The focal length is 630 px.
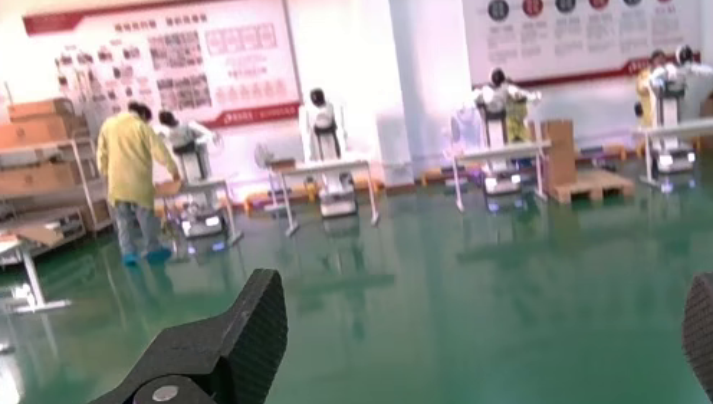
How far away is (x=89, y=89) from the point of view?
6.632 meters

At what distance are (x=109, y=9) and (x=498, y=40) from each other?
372.5cm

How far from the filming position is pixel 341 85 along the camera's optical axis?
651.6 cm

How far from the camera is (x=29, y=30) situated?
6549 millimetres

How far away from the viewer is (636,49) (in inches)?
247.35

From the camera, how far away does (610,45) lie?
629.3 cm

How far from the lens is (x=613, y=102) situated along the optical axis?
638.9 centimetres

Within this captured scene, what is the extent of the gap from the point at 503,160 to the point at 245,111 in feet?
8.667

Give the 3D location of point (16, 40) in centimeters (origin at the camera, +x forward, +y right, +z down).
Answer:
(656.8, -314.5, -149.0)

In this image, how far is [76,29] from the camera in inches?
256.74

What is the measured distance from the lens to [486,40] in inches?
250.32

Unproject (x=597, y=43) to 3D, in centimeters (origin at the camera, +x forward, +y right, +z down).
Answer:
(629.6, 248.0, -163.4)

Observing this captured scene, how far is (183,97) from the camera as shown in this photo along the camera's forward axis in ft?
21.686

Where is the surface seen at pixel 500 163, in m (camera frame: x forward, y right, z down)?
(5.948, 1.398, -0.374)
